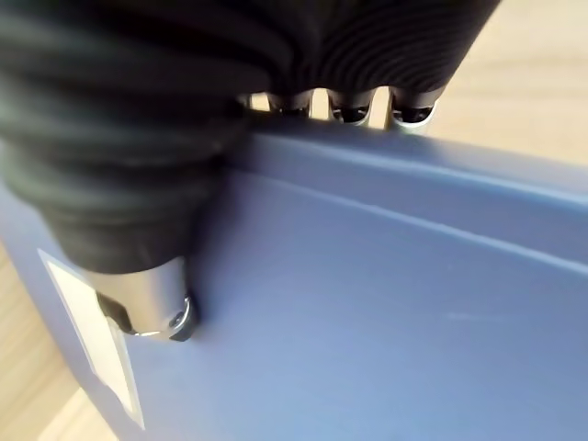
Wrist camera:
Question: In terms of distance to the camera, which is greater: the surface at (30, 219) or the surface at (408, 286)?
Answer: The surface at (30, 219).

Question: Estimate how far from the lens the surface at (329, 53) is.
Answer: Approximately 0.072 meters.

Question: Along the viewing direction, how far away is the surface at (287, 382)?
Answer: It's about 0.102 meters away.

